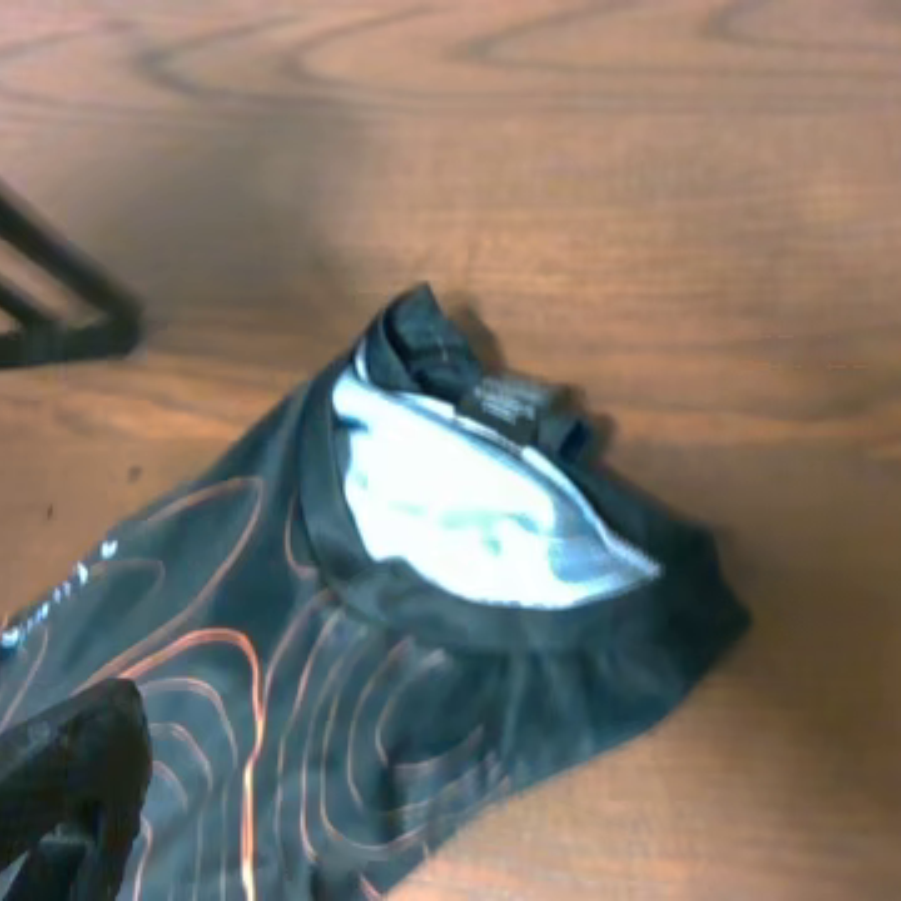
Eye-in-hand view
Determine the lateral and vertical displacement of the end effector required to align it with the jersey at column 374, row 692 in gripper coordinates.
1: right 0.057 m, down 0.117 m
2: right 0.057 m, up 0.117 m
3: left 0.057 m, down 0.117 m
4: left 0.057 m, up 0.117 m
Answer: 3
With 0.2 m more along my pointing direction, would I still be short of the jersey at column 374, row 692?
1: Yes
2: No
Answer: 2
